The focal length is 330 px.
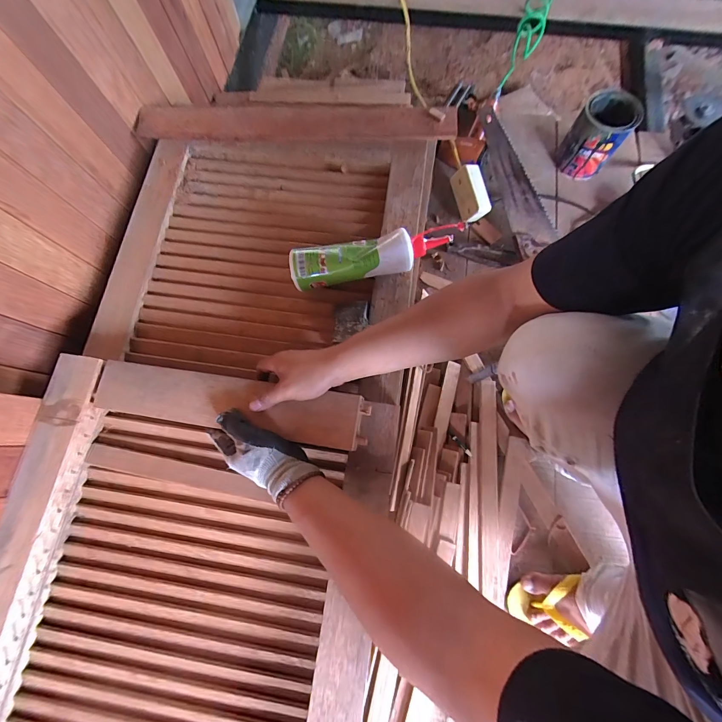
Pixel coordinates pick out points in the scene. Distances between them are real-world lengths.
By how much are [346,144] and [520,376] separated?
522 mm

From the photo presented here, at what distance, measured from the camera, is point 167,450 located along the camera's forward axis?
481mm

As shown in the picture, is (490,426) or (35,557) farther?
(490,426)

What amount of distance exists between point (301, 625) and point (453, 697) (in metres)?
0.269

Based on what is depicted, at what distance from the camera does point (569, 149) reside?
2.361ft

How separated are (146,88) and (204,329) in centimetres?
49.7

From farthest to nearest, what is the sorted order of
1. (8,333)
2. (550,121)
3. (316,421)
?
1. (550,121)
2. (8,333)
3. (316,421)

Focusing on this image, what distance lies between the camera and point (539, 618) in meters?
0.531

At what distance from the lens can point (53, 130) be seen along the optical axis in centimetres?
47.8

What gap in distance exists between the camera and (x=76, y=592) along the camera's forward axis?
17.53 inches

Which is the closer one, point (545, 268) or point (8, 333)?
point (545, 268)

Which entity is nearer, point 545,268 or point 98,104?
point 545,268

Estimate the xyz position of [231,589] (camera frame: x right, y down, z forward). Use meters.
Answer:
(-0.175, 0.309, 0.440)

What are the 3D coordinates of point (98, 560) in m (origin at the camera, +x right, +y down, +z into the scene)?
(-0.368, 0.279, 0.456)

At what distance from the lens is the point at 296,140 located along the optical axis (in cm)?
58.2

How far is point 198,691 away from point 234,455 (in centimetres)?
31.1

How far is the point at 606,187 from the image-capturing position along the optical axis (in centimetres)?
75.5

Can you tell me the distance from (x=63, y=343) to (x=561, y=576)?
919 millimetres

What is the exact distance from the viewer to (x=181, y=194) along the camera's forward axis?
0.590 meters

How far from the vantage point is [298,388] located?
397mm

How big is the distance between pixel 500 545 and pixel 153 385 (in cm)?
62.2

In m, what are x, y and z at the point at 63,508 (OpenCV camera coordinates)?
(-0.416, 0.207, 0.455)

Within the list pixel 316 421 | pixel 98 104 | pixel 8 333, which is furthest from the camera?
pixel 98 104
